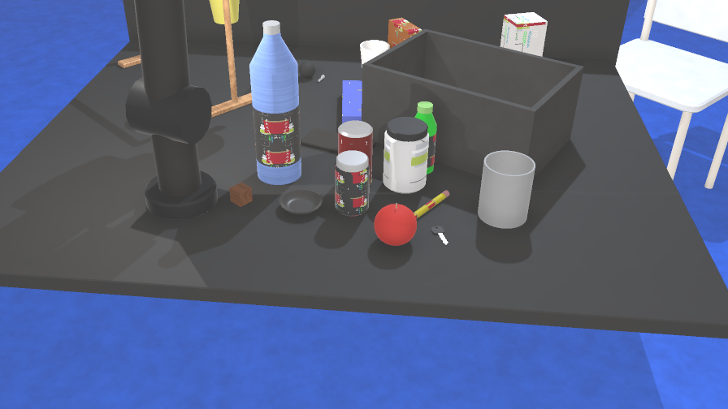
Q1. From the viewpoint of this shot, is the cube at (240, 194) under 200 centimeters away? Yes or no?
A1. yes

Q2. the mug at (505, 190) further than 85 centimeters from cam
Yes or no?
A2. yes

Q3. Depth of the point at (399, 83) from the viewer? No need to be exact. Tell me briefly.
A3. Looks like 148 centimeters.

